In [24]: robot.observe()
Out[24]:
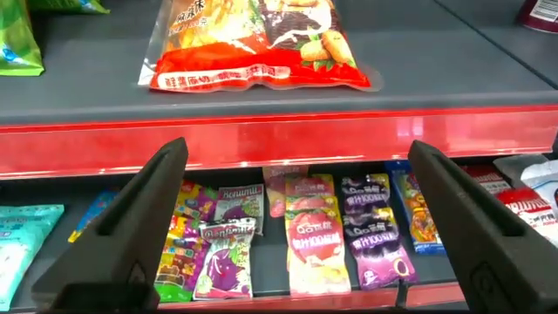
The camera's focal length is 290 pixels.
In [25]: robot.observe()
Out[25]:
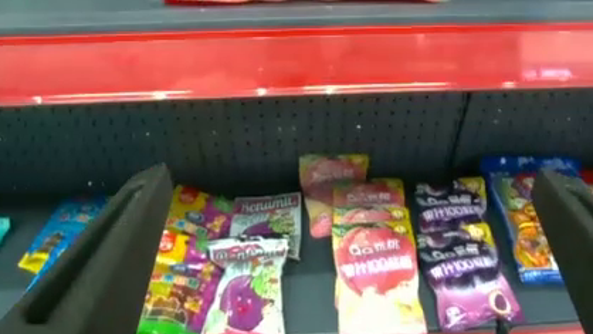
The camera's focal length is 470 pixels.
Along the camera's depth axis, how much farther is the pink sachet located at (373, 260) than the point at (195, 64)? 12 inches
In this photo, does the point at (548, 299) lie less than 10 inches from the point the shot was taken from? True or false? false
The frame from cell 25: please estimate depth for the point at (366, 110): 27 inches
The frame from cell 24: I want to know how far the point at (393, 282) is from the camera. 21 inches
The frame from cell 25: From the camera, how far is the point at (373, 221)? 26 inches
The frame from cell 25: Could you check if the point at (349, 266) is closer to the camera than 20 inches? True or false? false
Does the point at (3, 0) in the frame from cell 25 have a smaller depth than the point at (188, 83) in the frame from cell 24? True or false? false
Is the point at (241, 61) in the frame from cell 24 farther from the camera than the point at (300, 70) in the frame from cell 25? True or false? false
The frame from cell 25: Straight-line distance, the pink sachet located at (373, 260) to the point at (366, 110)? 9 inches
